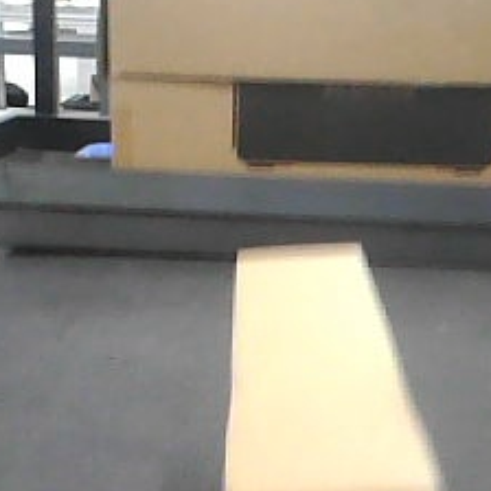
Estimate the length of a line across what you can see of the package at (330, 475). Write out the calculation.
Real span ≈ 5.3 cm
Opposite edges: (224, 475), (439, 475)
Span in pixels = 439 − 224 = 215 px
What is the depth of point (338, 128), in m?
0.996
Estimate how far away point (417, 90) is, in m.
0.984
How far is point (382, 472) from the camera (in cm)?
27.0
